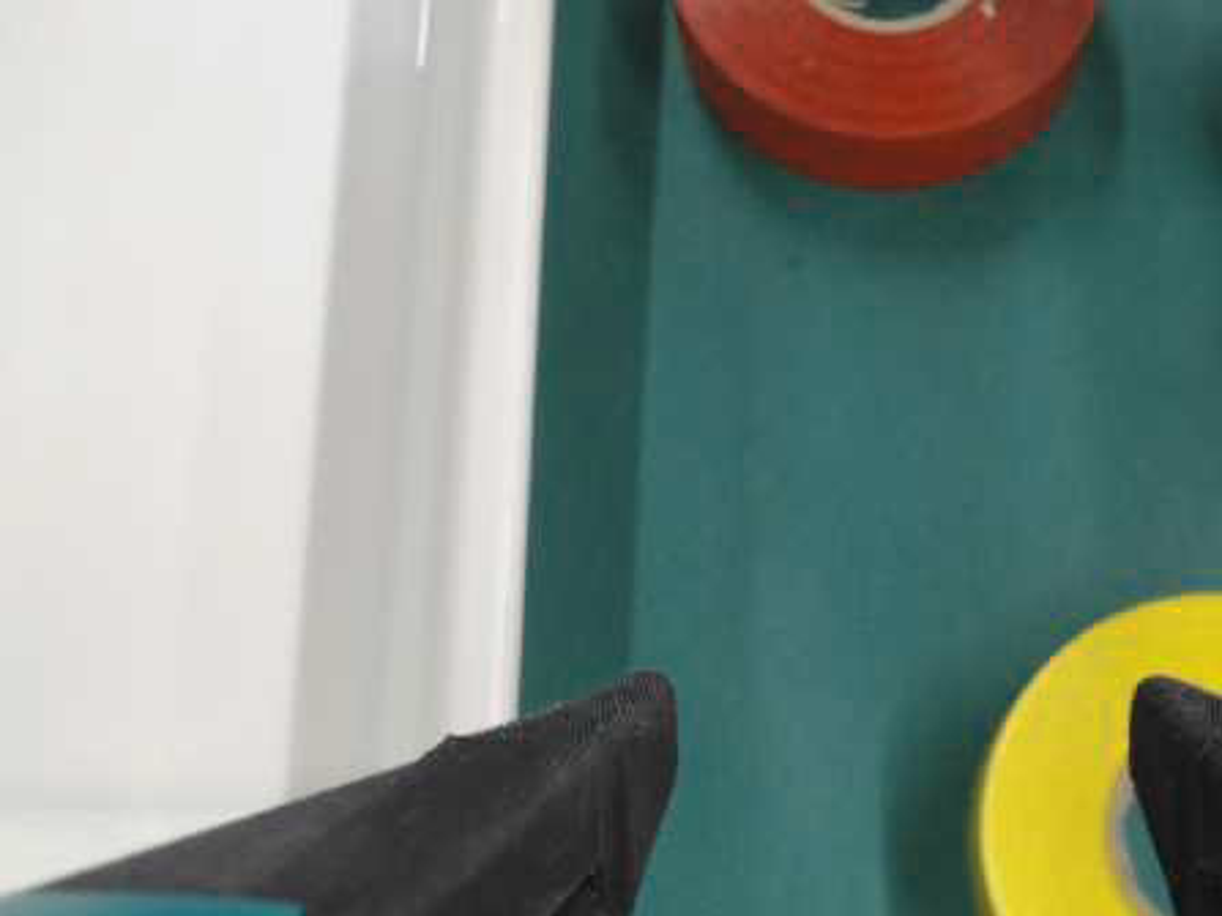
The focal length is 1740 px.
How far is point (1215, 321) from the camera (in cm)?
29.7
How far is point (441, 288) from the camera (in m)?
0.288
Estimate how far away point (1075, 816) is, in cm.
25.9
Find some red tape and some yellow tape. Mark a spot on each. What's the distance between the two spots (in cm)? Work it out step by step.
Red tape: at (889, 83), depth ~ 28.5 cm
Yellow tape: at (1051, 827), depth ~ 25.8 cm
Offset in the image plane ~ 12.1 cm
Depth offset = 28.5 - 25.8 = 2.7 cm
Straight-line distance = sqrt(offset in the image plane**2 + depth offset**2) = sqrt(12.1**2 + 2.7**2) = 12.4 cm
